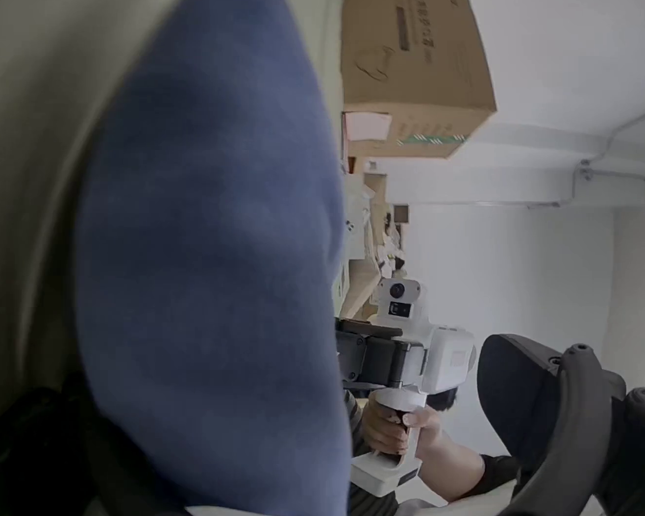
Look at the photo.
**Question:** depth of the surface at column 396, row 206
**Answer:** 306.7 centimeters

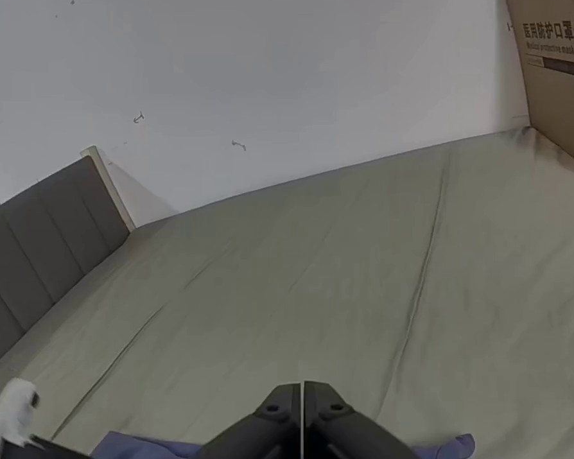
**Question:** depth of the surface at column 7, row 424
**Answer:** 21.1 centimeters

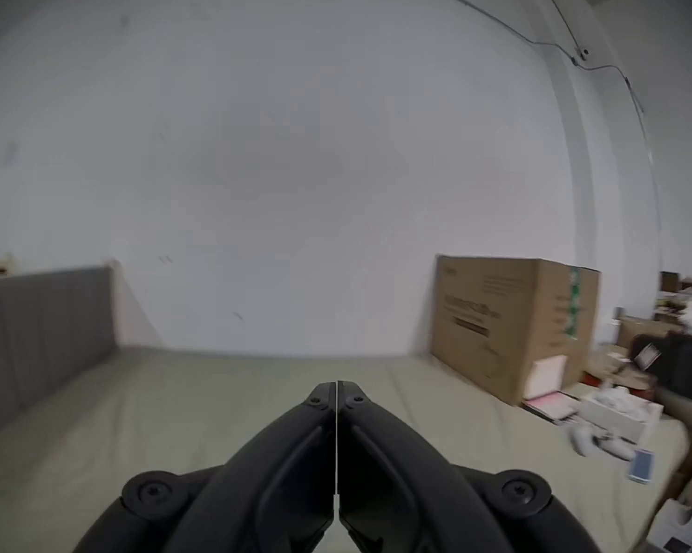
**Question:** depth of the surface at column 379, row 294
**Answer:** 122.0 centimeters

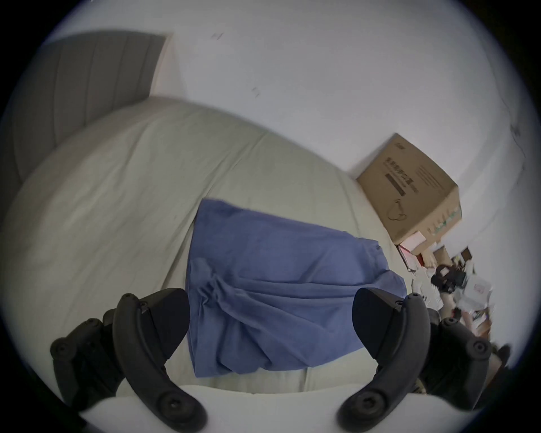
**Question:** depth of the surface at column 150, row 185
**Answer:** 24.9 centimeters

